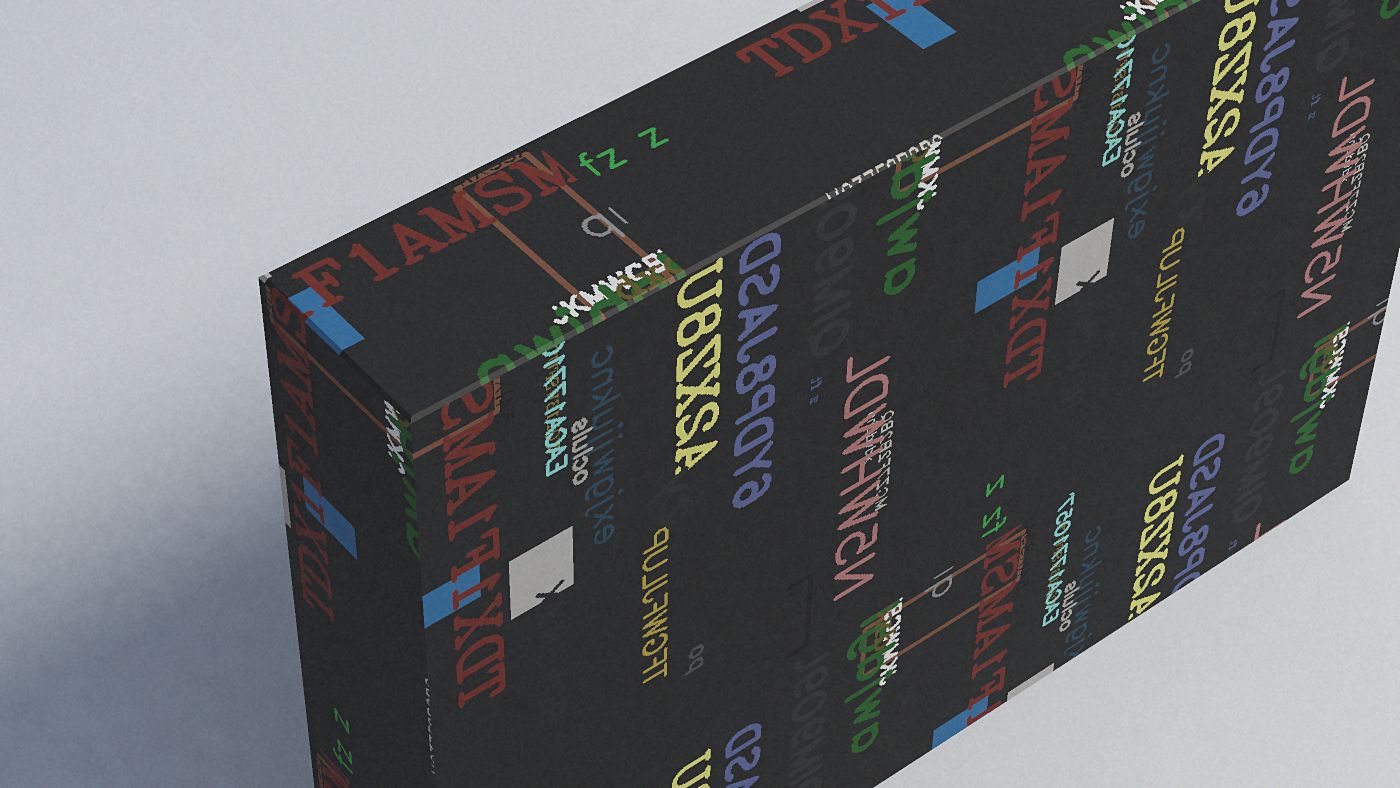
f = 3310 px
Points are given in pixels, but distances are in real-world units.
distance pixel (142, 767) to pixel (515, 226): 22 cm
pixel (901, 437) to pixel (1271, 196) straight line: 11 cm
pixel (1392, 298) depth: 90 cm
